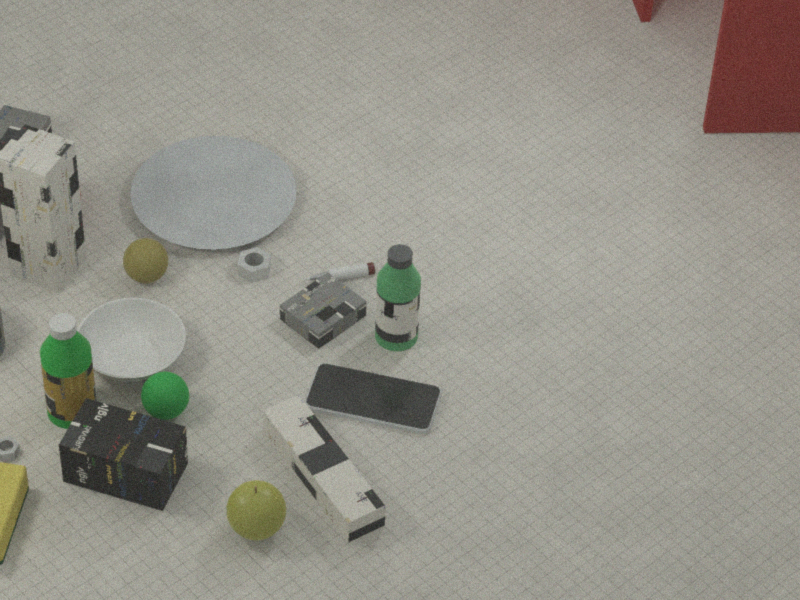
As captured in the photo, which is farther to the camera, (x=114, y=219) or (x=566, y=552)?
(x=114, y=219)

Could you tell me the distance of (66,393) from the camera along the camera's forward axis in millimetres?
2566

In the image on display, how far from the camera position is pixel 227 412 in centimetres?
263.8

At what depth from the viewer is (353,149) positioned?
2967 millimetres

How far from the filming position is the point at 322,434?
2571mm

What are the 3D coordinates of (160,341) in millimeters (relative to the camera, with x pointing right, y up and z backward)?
(-292, -51, -2705)

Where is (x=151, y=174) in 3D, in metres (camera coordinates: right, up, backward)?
(-0.325, 0.164, -2.903)

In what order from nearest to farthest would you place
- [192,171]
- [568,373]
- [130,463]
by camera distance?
1. [130,463]
2. [568,373]
3. [192,171]

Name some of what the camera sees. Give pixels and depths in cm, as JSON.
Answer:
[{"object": "box", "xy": [41, 208], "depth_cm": 266.4}, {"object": "nut", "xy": [254, 271], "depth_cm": 277.5}]

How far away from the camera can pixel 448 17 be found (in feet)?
10.391

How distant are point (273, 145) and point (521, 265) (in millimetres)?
389

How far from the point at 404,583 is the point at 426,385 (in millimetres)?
290

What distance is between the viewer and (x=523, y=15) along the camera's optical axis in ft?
10.419

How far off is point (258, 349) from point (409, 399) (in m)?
0.202

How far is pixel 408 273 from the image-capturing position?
263.8 centimetres

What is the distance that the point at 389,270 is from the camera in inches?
103.85

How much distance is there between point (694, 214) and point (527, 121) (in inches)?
10.81

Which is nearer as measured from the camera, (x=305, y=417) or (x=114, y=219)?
(x=305, y=417)
